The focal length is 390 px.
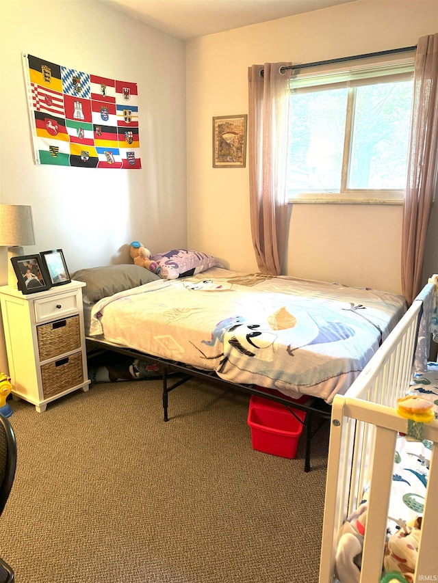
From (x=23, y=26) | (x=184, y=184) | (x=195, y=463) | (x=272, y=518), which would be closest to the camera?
(x=272, y=518)

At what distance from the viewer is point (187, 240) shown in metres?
4.00

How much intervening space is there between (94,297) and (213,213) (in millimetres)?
1543

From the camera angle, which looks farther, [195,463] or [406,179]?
[406,179]

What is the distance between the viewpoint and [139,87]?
3.25 meters

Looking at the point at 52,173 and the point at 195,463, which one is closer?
the point at 195,463

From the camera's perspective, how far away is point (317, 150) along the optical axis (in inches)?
125

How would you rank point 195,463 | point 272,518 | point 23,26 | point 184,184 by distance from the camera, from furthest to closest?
point 184,184 → point 23,26 → point 195,463 → point 272,518

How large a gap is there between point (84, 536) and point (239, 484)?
0.71m

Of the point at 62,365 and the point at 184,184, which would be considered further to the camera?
the point at 184,184

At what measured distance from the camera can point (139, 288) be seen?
291 centimetres

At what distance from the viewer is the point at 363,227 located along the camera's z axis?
307 centimetres

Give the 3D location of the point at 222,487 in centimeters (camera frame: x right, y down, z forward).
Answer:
(1, 93, 188)

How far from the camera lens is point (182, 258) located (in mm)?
3453

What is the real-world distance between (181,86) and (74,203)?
162cm

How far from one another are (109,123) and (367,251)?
2233mm

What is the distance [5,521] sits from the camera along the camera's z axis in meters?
1.67

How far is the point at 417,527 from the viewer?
3.33ft

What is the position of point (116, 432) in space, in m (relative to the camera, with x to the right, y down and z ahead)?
(-0.59, 0.82, 2.29)

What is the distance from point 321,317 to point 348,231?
3.75 feet

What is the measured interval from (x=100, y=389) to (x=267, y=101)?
8.37 feet

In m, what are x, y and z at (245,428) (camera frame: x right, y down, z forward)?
(0.16, 0.81, 2.35)

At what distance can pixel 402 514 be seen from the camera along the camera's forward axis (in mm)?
1088
